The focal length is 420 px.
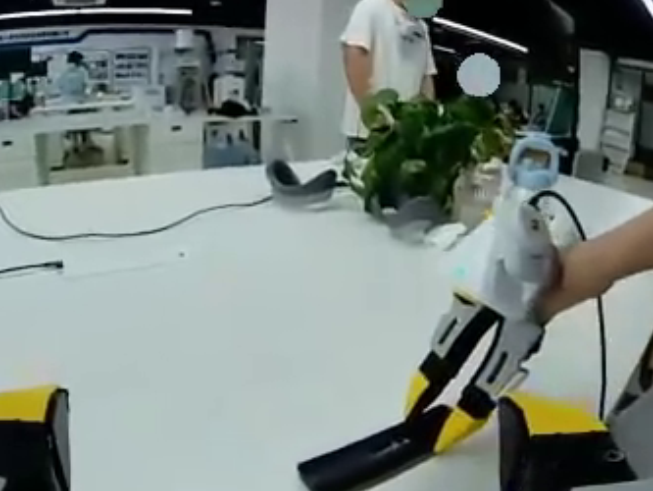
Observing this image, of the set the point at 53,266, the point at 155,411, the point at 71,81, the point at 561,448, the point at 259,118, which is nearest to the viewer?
the point at 561,448

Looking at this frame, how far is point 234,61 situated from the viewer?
457.3 cm

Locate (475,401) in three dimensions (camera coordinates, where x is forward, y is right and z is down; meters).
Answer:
(0.295, 0.117, 0.124)

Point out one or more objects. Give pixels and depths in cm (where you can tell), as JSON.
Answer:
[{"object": "potted plant", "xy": [426, 148], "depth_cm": 80.2}, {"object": "person", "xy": [387, 52], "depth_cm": 155.2}, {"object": "black cable", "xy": [30, 234]}]

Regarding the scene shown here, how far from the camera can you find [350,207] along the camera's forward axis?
0.952 meters

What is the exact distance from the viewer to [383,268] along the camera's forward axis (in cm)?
66.2

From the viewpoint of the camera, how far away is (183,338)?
44.2cm

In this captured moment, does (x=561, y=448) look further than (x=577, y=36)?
No

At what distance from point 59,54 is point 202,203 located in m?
4.859

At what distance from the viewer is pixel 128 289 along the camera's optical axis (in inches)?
20.59

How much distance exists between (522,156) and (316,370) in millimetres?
675

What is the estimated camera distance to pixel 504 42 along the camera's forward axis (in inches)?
157.54

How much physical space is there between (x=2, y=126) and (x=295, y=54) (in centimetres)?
233.2

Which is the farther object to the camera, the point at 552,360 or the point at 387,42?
the point at 387,42

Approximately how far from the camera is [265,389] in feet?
1.250

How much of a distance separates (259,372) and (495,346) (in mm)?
230

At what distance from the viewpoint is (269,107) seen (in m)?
3.562

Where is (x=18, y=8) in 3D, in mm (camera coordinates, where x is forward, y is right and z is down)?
(3460, -3831, -2841)
